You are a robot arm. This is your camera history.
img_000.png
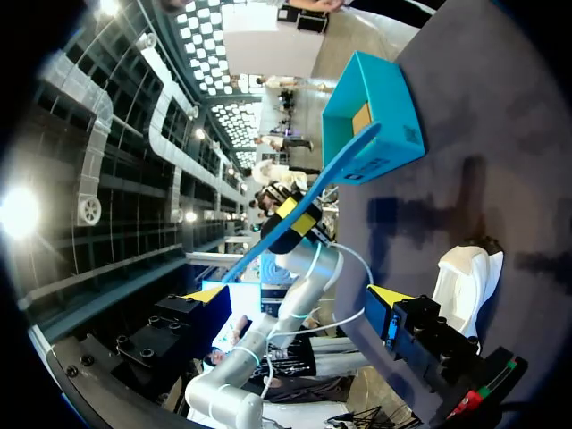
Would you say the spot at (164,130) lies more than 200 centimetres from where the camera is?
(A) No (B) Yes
(B)
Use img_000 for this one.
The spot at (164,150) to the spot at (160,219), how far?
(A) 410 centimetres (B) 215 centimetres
(B)
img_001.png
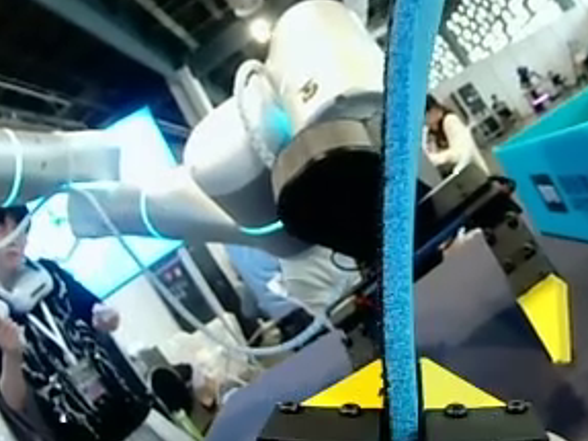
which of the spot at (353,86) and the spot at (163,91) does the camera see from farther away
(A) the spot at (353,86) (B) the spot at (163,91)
(B)
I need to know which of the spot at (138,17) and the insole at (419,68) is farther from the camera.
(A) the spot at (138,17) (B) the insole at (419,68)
(A)
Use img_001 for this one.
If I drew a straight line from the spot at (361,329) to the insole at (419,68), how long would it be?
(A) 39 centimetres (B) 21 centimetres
(B)
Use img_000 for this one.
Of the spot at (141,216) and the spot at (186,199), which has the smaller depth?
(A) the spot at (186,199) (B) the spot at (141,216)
(B)
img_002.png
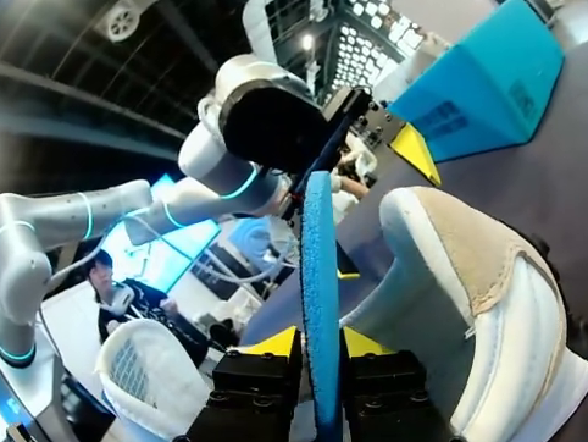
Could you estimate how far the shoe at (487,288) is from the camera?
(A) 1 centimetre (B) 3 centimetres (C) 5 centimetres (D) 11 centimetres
(C)
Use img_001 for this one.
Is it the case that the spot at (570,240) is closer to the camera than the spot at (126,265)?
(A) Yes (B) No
(A)
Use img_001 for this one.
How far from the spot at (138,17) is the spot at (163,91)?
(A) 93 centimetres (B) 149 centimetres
(B)
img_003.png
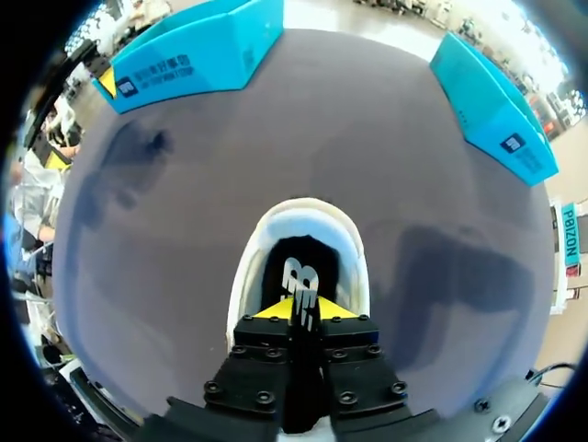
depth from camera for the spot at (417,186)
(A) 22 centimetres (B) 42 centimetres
(A)
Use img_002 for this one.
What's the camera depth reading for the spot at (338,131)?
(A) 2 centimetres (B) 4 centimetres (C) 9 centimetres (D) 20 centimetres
(D)
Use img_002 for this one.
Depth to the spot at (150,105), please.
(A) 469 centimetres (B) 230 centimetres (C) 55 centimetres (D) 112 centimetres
(A)
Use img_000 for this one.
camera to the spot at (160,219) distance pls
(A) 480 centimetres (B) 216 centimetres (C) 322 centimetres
(A)
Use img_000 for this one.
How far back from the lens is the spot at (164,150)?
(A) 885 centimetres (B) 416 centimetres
(B)
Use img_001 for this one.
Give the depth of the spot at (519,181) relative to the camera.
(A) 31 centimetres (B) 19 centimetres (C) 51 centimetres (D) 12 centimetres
(C)
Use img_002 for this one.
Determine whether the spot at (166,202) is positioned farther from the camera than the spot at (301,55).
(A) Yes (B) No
(B)
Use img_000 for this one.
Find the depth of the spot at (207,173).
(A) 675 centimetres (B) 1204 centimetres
(A)
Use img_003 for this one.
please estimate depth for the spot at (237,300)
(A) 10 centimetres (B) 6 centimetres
(A)
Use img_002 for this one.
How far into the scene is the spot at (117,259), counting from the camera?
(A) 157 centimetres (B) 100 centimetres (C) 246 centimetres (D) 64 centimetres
(A)
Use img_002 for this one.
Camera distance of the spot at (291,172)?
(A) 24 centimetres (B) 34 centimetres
(A)
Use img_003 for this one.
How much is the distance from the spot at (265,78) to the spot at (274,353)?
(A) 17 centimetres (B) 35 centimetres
(B)
